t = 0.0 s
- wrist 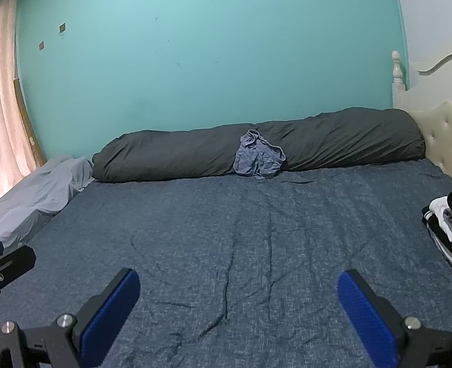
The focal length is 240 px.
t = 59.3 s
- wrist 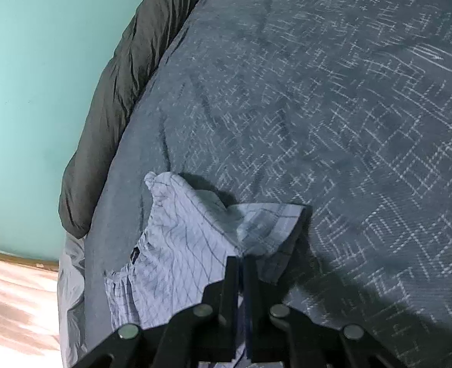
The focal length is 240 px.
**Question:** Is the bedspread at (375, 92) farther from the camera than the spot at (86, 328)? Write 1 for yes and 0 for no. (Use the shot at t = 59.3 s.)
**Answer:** 0

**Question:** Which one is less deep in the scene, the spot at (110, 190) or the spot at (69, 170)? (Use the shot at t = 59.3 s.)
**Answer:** the spot at (110, 190)

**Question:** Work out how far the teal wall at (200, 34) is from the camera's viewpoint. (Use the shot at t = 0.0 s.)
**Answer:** around 44.3 in

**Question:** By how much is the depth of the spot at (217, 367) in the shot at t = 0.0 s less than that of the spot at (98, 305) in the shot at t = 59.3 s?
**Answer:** 11.1 in

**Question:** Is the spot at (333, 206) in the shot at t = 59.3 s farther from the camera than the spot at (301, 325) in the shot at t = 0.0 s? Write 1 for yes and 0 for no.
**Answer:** 0

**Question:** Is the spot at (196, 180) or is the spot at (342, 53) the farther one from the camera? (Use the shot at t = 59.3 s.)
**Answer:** the spot at (196, 180)

